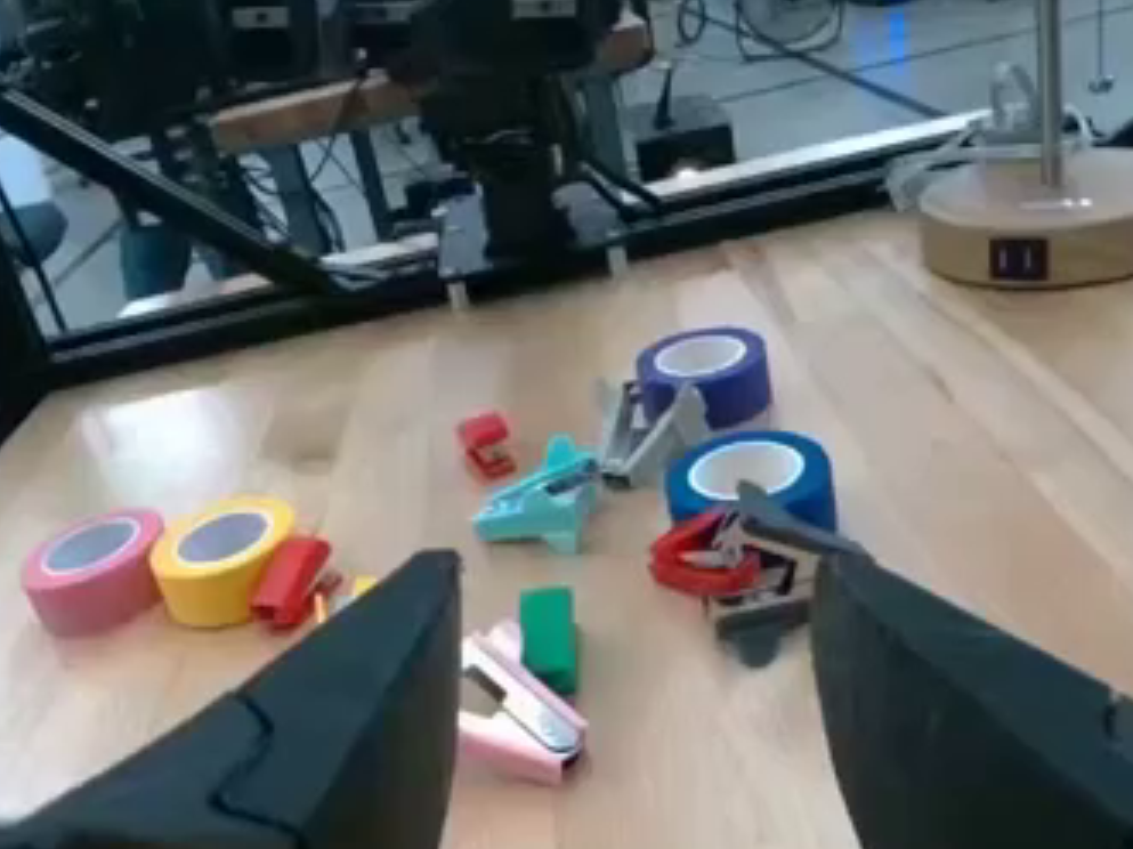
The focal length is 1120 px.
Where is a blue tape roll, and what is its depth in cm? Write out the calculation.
Position in the image: (771, 457)
Edge pixels: (669, 474), (830, 482)
Span in pixels = √((830 − 669)² + (482 − 474)²) = 161 px
Real span ≈ 5.8 cm
Depth = focal length × real span ÷ span in pixels = 1120 × 5.8 ÷ 161 = 40.3 cm
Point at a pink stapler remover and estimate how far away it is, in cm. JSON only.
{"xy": [528, 737], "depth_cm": 32.8}
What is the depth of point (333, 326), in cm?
75.0
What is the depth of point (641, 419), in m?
0.502
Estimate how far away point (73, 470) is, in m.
0.621
